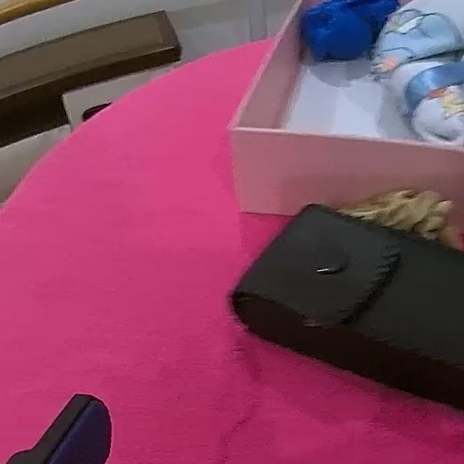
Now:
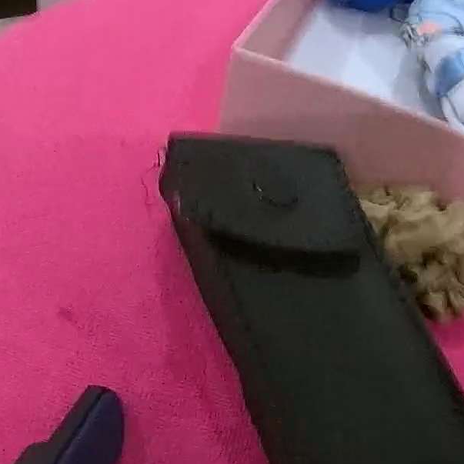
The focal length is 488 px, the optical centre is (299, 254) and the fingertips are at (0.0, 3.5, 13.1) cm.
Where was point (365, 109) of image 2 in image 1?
[354, 147]
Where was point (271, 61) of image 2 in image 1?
[267, 131]
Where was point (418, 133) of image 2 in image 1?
[400, 153]
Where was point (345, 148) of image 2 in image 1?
[346, 183]
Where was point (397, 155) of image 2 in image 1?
[387, 176]
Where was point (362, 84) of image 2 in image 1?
[348, 126]
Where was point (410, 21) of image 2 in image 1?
[375, 62]
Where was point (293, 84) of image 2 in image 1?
[292, 144]
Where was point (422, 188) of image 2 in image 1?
[400, 191]
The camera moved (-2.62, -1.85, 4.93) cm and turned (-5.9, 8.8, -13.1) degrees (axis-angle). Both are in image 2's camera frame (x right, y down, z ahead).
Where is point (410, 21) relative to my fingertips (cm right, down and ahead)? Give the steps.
Same point in image 1: (375, 62)
Lens distortion: large, but it has little effect on this depth
Corrected for the turn = (375, 62) rotated by (5.9, -8.8, 13.1) degrees = (350, 21)
Parallax in x = 350 - 410 = -60 px
Pixels from centre = 350 - 299 = 51 px
Depth = (focal length * move right - pixels from centre * move ahead) / parallax = (488 * (-2.62) - 51 * 4.93) / (-60) = (-1278.56 - 251.43) / (-60) = -1529.99 / (-60) = 25.5 cm
Right of the camera ≈ 6.4 cm
Down from the camera ≈ -13.5 cm
Offset = (right, down, depth) - fingertips = (6.4, -13.5, 25.5) - (0.0, 3.5, 13.1) = (6.4, -17.0, 12.4) cm
If I closed now, would that point be between the fingertips? no
